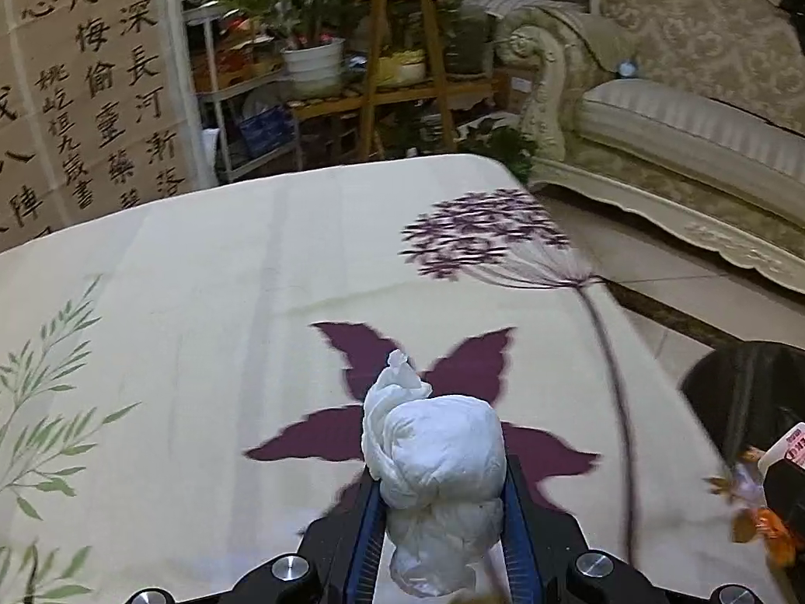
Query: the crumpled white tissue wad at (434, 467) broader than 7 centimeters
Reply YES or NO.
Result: NO
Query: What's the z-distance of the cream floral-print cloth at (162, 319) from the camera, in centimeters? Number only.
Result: 24.2
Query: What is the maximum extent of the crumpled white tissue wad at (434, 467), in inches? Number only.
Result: 2.1
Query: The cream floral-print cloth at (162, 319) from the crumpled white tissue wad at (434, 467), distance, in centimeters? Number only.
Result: 21.7
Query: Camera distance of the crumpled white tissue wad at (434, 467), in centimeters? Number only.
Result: 10.1
